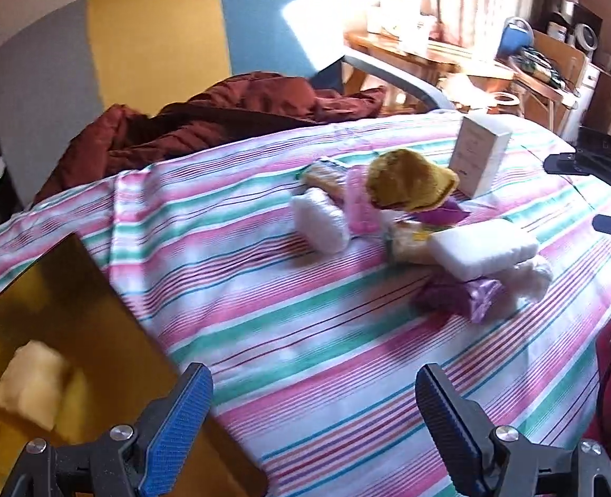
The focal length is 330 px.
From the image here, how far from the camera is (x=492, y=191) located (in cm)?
38.8

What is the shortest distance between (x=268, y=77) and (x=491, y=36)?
1.37 metres

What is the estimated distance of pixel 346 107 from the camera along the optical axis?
0.59 meters

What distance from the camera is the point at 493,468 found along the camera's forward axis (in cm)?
5.8

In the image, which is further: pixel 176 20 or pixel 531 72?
pixel 531 72

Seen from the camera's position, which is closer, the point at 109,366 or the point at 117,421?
the point at 117,421

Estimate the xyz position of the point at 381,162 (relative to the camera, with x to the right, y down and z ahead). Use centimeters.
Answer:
(6.5, -7.4, 26.8)

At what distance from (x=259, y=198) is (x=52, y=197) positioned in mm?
366

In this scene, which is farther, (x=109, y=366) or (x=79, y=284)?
(x=79, y=284)

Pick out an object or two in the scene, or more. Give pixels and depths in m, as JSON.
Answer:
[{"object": "maroon jacket", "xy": [224, 115], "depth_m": 0.518}, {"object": "white fluffy roll", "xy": [321, 220], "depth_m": 0.284}, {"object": "purple packet", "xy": [457, 295], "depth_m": 0.230}, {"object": "white sponge block", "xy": [484, 247], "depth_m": 0.238}, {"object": "white carton", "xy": [479, 152], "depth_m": 0.333}, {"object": "amber bin", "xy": [57, 332], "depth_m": 0.231}]

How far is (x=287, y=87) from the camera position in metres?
0.56

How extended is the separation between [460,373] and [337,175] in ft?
0.80

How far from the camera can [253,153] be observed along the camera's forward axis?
428 mm

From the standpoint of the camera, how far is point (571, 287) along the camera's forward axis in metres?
0.27

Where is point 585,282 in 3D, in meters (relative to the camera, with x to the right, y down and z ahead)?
(0.328, 0.030, 0.274)

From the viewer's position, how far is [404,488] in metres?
0.15

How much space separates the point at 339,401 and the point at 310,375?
28 mm

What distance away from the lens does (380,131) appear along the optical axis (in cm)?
48.3
